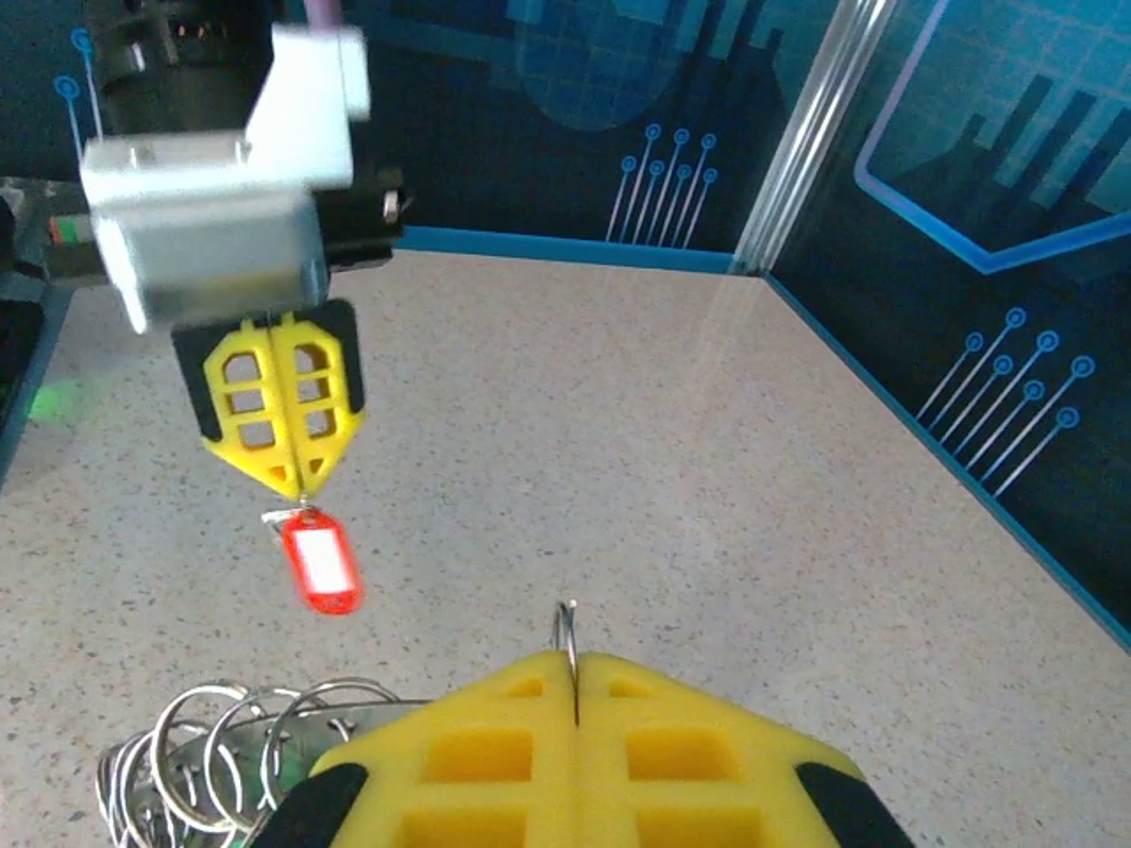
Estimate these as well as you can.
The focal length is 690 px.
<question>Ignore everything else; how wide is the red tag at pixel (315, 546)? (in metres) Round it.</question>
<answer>Approx. 0.02 metres.</answer>
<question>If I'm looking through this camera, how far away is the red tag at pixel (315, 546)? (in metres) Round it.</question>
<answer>Approx. 0.24 metres.</answer>
